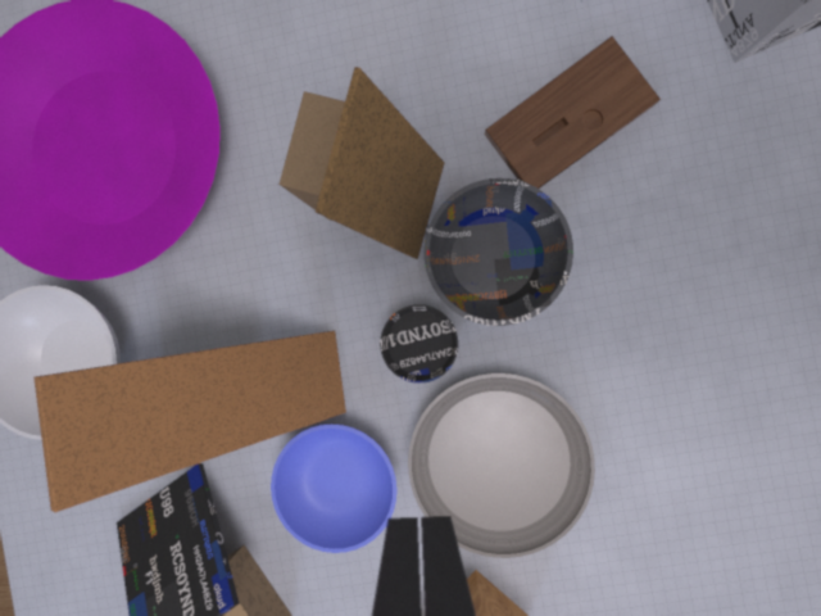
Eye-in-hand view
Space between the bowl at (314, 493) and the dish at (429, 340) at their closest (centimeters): 4.7cm
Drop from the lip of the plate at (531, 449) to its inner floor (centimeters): 1.1cm
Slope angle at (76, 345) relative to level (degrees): 0 deg
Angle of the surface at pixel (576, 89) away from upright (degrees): 90 deg
